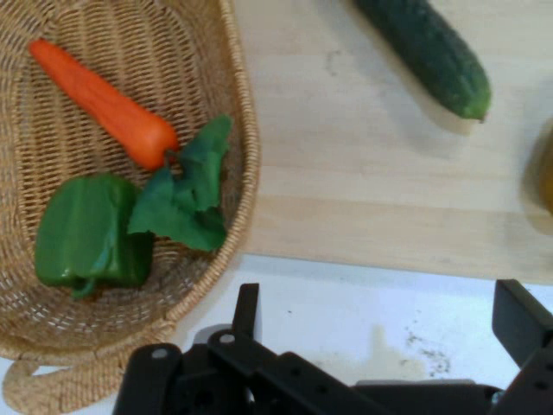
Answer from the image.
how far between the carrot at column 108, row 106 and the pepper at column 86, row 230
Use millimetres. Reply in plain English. It comes to 106 mm.
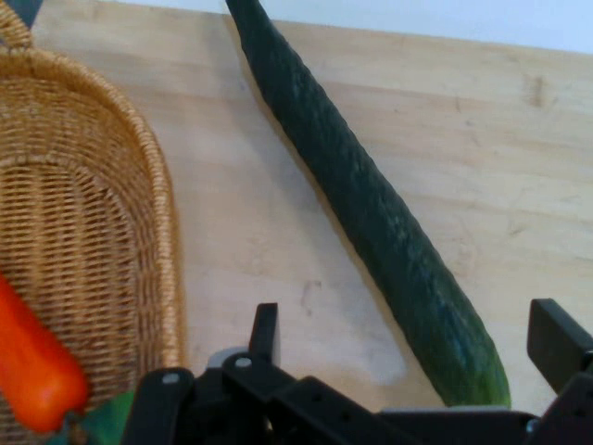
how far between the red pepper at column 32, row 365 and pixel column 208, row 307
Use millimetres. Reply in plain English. It comes to 104 mm.
